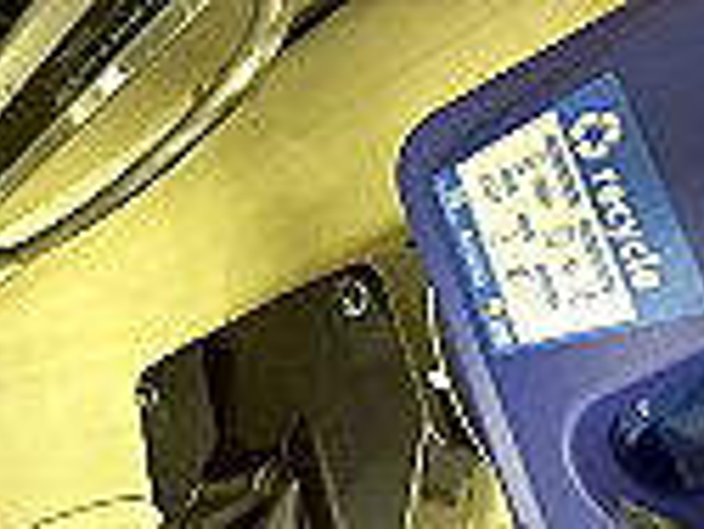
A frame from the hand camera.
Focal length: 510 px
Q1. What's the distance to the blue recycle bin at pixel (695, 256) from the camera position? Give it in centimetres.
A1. 18.8 centimetres

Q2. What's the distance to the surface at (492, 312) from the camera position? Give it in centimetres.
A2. 24.9 centimetres

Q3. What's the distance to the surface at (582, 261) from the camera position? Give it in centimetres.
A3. 21.7 centimetres

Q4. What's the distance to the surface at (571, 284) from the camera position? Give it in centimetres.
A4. 22.1 centimetres

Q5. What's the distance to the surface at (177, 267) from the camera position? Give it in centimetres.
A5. 138.5 centimetres

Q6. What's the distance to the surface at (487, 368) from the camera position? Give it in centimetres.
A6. 25.5 centimetres

